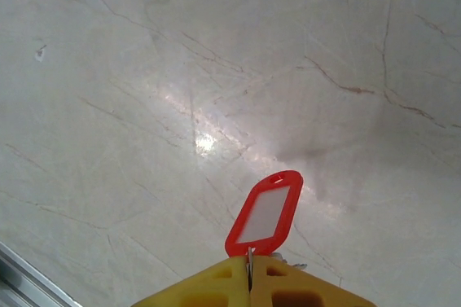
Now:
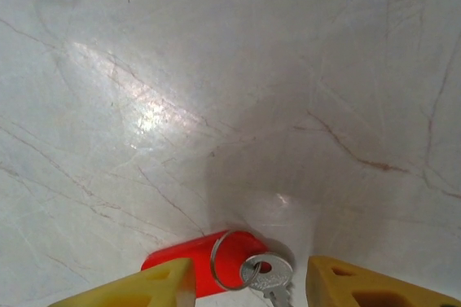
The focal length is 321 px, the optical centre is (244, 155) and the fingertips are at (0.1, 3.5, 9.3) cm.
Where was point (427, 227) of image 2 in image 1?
[393, 135]
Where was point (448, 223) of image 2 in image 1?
[408, 130]
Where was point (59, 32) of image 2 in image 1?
[156, 20]
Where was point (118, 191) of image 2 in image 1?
[185, 125]
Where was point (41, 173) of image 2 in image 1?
[137, 116]
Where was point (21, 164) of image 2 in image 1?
[125, 111]
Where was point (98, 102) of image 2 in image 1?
[175, 61]
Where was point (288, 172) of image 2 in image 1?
[295, 100]
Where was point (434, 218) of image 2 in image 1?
[397, 127]
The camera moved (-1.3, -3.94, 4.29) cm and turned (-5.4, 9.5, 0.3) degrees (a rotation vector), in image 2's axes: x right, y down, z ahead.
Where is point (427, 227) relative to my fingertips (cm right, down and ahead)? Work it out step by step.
Match in image 1: (393, 135)
Lens distortion: small
Corrected for the turn = (393, 135) rotated by (5.4, -9.5, -0.3) degrees = (333, 106)
Parallax in y = 106 - 227 = -121 px
Pixels from centre = 106 - 155 = -49 px
Depth = (focal length * move down - pixels from centre * move ahead) / parallax = (321 * (-3.94) - (-49) * 4.29) / (-121) = (-1264.74 - (-210.21)) / (-121) = -1054.53 / (-121) = 8.7 cm
Right of the camera = (x - centre x) * depth / focal length = (427 - 244) * 8.7 / 321 = 5.0 cm
Down from the camera = (y - centre y) * depth / focal length = (227 - 155) * 8.7 / 321 = 2.0 cm
From the fingertips = (right, down, depth) - fingertips = (5.0, 2.0, 8.7) - (0.1, 3.5, 9.3) = (4.9, -1.5, -0.6) cm
Between the fingers? maybe
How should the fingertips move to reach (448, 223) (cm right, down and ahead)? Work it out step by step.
Match in image 1: (408, 130)
Lens distortion: small
Corrected for the turn = (408, 130) rotated by (5.4, -9.5, -0.3) degrees = (347, 101)
Parallax in y = 101 - 223 = -122 px
Pixels from centre = 101 - 155 = -54 px
Depth = (focal length * move down - pixels from centre * move ahead) / parallax = (321 * (-3.94) - (-54) * 4.29) / (-122) = (-1264.74 - (-231.66)) / (-122) = -1033.08 / (-122) = 8.5 cm
Right of the camera = (x - centre x) * depth / focal length = (448 - 244) * 8.5 / 321 = 5.4 cm
Down from the camera = (y - centre y) * depth / focal length = (223 - 155) * 8.5 / 321 = 1.8 cm
From the fingertips = (right, down, depth) - fingertips = (5.4, 1.8, 8.5) - (0.1, 3.5, 9.3) = (5.3, -1.7, -0.8) cm
Between the fingers? no
